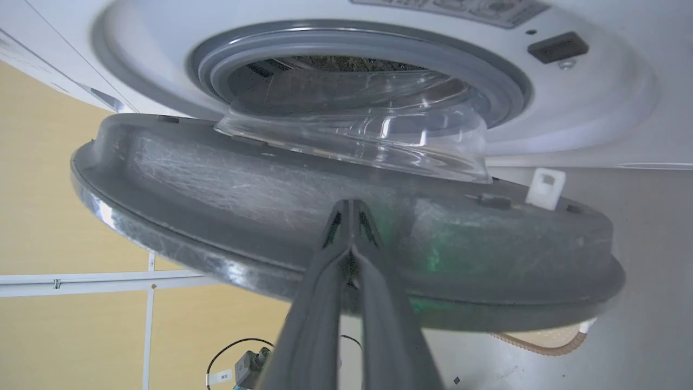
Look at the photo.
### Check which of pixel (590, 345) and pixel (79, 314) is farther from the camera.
pixel (79, 314)

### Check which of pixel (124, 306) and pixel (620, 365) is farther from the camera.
pixel (124, 306)

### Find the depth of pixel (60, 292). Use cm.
80.8 centimeters

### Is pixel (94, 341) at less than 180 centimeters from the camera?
yes

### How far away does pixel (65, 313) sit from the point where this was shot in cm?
80.8 centimeters

